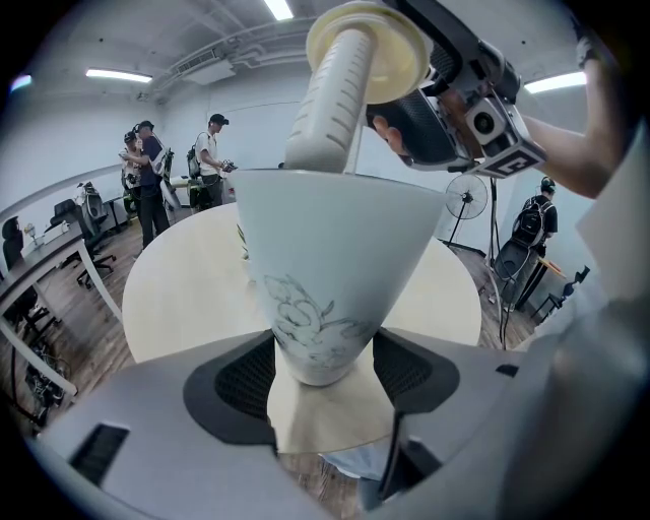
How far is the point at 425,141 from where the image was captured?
10.2cm

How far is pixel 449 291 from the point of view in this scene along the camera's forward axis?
25.3cm

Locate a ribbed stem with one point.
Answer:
[330,96]

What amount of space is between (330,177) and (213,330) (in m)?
0.216

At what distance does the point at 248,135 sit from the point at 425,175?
328.5 cm

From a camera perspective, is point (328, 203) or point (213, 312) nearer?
point (328, 203)

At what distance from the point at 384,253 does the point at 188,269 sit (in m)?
0.346

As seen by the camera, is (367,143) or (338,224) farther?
(367,143)

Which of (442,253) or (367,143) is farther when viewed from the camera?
(367,143)

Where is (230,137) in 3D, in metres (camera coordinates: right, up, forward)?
(-1.867, 2.364, 2.293)

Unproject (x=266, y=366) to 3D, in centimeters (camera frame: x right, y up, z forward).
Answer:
(-3.2, -6.1, 7.1)

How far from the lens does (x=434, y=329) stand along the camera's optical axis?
0.181 m

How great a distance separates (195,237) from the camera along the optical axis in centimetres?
35.4

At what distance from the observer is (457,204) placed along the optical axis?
2.045 m

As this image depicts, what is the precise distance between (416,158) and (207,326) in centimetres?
29.6

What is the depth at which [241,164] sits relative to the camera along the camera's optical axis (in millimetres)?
2543

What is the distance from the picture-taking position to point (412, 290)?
253mm

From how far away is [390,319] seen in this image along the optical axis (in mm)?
199
